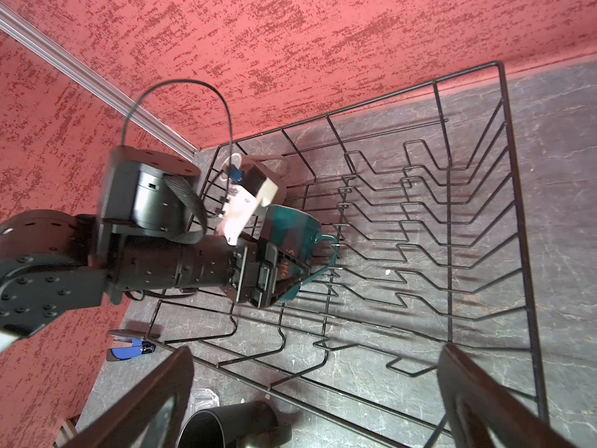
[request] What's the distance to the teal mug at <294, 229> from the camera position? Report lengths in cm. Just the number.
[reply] 32.4
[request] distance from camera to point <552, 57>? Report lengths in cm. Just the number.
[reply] 32.3
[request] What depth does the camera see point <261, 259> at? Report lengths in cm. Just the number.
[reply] 29.3
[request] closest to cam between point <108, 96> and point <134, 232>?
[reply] point <134, 232>
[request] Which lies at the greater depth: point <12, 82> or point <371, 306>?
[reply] point <12, 82>
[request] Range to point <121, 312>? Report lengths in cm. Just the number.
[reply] 73.3
